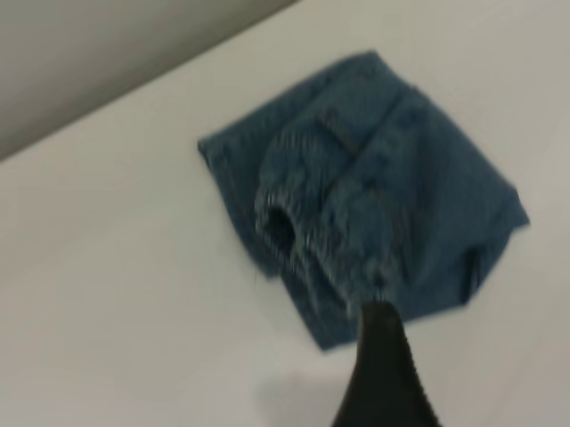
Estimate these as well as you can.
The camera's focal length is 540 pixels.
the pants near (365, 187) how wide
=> Best guess: 26 cm.
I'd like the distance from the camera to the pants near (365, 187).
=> Around 59 cm.
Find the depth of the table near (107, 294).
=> 59 cm from the camera.
